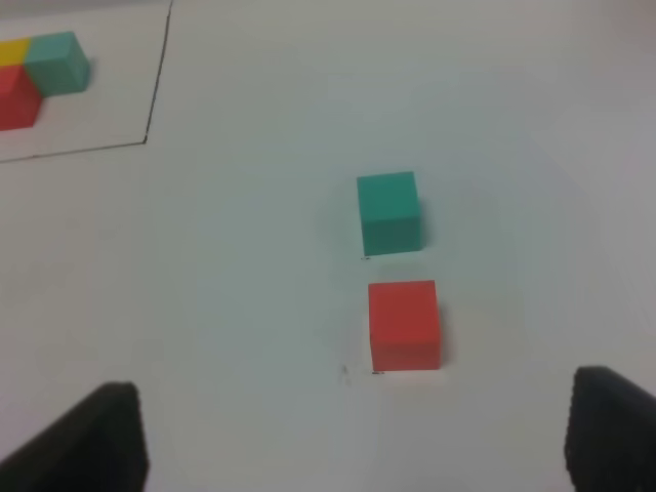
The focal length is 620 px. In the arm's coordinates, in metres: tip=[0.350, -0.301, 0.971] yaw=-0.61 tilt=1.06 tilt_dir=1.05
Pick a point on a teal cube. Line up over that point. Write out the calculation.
Teal cube: pixel (388, 210)
Spot straight below the gripper: below the image
Gap right in the image: about 0.008 m
Gap up in the image: about 0.214 m
Image right, in the arm's axes = (cos(yaw), sin(yaw)) = (cos(-0.61), sin(-0.61)) = (0.820, -0.573)
Image up, in the arm's axes = (-sin(yaw), cos(yaw)) = (0.573, 0.820)
Move = gap right * image right + gap up * image up = 0.008 * (0.820, -0.573) + 0.214 * (0.573, 0.820) = (0.129, 0.171) m
Target = tip + move = (0.350, -0.301) + (0.129, 0.171) = (0.479, -0.130) m
Length of the move = sqrt(0.129^2 + 0.171^2) = 0.214 m
Lined up to begin with (within 0.02 m)? 0.214 >= 0.02, so no
